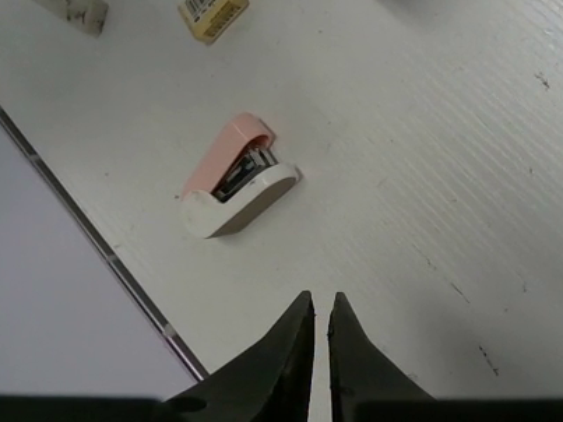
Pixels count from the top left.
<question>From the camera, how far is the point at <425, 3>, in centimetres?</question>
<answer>Roughly 24.2 cm.</answer>
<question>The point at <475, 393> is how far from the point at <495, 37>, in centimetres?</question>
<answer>They're about 16.2 cm apart.</answer>
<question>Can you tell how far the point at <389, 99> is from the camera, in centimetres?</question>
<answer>Its depth is about 25.6 cm.</answer>
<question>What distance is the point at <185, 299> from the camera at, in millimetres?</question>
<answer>I'd say 342 mm.</answer>
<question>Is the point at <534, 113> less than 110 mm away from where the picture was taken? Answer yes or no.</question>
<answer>No</answer>
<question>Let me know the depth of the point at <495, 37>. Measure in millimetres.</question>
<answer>Roughly 226 mm.</answer>
